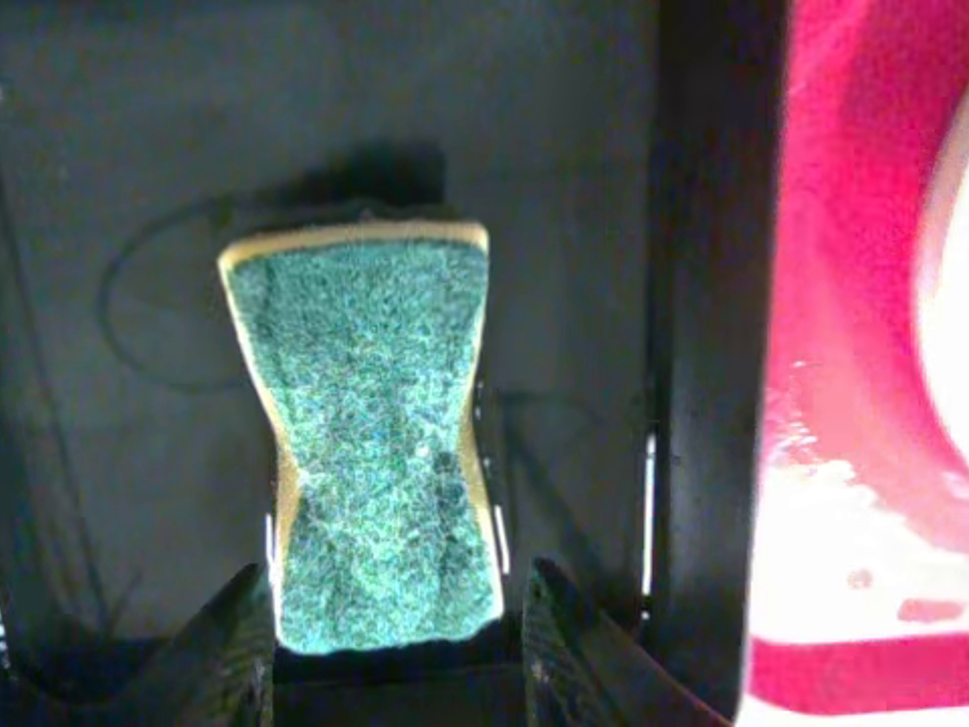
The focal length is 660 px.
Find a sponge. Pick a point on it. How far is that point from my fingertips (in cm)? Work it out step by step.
Where the fingertips would meet: at (396, 597), depth ≈ 9.5 cm
Sponge: at (370, 445), depth ≈ 13.6 cm
Forward = object depth - fingertip depth = 13.6 - 9.5 = 4.1 cm
Right of the fingertips ≈ -0.6 cm
Down from the fingertips ≈ -1.7 cm
Total distance = √(forward² + right² + down²) = √(4.1² + (-0.6)² + (-1.7)²) = 4.5 cm
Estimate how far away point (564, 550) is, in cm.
17.5
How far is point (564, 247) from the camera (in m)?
0.155
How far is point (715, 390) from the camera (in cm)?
13.9
